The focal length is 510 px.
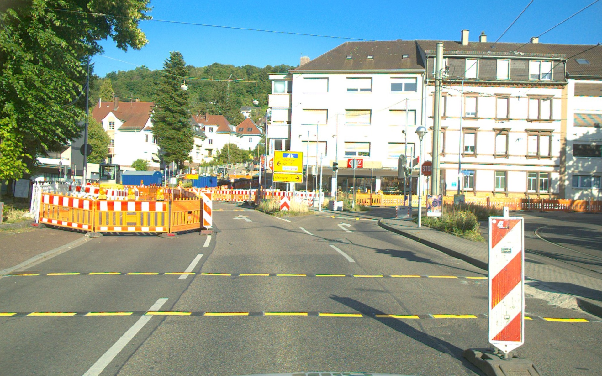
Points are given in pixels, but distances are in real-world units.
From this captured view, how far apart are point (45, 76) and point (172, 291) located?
12156 mm

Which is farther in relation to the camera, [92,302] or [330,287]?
[330,287]

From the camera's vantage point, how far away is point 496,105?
47.8 meters

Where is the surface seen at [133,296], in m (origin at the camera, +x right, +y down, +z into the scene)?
(-2.39, 1.47, 7.00)

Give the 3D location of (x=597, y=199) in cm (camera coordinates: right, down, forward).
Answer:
(2375, 110, 4122)

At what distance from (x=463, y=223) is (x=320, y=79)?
34294 millimetres

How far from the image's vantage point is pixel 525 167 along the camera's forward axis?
47597mm

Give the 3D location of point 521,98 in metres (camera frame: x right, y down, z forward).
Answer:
(20.36, -7.78, 47.72)

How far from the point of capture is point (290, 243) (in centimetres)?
1367

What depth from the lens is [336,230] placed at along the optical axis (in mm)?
18518

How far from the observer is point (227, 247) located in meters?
12.7

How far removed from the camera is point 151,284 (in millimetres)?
7754

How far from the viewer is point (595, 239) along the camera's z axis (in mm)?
18289

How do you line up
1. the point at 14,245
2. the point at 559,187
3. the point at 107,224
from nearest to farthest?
the point at 14,245 < the point at 107,224 < the point at 559,187

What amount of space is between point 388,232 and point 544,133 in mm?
35982

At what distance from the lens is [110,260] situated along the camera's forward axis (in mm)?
10307

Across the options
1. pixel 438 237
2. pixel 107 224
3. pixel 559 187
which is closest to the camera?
pixel 438 237

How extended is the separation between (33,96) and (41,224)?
4064 mm

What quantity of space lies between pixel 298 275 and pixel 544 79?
46480 mm

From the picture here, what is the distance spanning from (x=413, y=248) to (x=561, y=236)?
917cm

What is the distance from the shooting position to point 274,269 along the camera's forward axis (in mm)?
9468

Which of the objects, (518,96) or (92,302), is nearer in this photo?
(92,302)

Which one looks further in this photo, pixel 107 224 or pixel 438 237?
pixel 107 224
